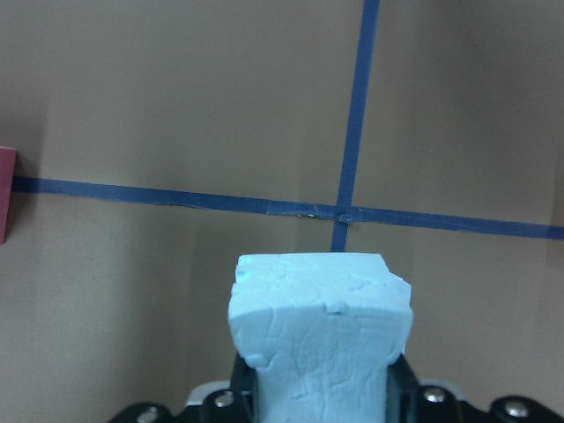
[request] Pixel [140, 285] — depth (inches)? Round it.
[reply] 11
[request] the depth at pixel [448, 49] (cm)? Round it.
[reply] 27
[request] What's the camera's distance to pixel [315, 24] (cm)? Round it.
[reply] 26
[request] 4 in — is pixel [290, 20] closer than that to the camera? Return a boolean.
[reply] False
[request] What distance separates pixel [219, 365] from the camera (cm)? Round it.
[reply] 28
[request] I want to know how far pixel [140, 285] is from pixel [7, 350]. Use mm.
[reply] 96
